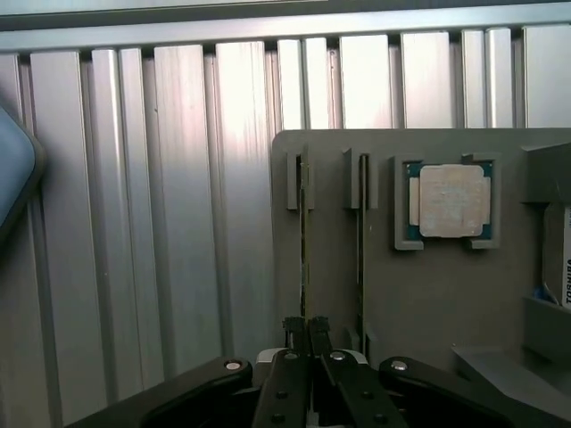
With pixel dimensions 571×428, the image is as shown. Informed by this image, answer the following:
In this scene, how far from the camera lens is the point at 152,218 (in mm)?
230

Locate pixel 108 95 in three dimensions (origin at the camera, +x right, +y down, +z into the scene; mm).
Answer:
(-115, -80, 226)

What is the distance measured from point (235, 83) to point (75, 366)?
0.215 meters

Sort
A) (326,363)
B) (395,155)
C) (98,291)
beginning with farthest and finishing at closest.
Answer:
(98,291) > (395,155) > (326,363)

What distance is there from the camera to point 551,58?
226mm

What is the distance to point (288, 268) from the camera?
223mm

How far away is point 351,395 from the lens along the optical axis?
8.3 cm

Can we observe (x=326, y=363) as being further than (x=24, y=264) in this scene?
No

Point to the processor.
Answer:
(451, 201)

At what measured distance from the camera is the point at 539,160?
0.679 feet

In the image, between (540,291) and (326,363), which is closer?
(326,363)

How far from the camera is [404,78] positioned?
0.741 ft

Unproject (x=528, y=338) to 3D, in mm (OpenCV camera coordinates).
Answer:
(155, 76, 220)

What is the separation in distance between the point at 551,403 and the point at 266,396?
0.163 metres

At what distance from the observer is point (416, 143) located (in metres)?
0.219

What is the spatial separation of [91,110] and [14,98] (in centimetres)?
4.9

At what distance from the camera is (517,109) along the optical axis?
0.226 metres

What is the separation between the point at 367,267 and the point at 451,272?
5.4cm

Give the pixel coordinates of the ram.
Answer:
[302,232]
